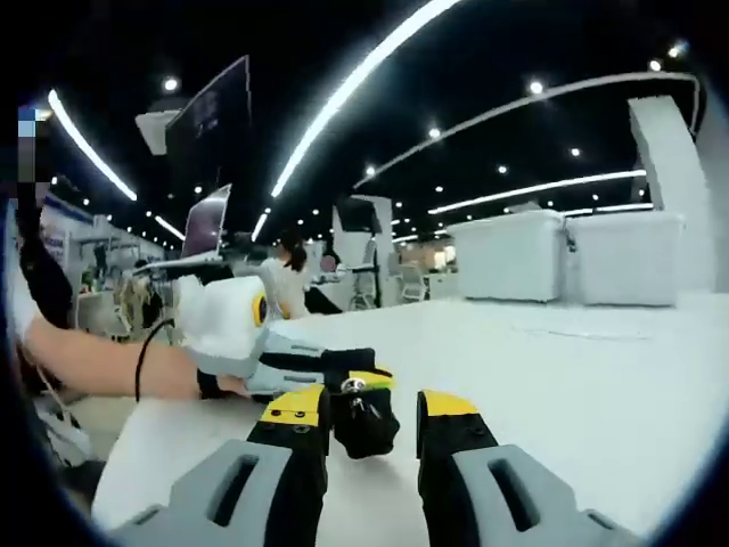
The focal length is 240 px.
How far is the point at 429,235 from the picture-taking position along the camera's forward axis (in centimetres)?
499.3

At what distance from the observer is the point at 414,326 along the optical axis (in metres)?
0.50

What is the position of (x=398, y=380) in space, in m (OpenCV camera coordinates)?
(0.025, 0.116, 0.249)

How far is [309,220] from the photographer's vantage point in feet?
17.36

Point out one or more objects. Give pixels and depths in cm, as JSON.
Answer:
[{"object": "black knob", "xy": [362, 419], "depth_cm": 10.6}]

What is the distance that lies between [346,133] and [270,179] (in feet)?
5.95

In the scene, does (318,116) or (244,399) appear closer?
(244,399)

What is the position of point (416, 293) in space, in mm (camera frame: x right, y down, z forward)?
(610, 269, 3531)

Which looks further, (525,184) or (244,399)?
(525,184)

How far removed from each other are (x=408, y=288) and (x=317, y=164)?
2.70 meters

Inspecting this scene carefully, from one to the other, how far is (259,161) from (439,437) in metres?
4.28

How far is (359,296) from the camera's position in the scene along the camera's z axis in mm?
2472

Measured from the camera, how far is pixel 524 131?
271.2 cm

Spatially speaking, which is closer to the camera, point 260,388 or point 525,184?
point 260,388

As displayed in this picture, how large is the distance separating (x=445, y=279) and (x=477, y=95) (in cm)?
243.8

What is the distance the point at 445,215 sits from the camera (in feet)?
16.22

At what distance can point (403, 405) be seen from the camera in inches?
7.67

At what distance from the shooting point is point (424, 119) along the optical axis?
2.77 m
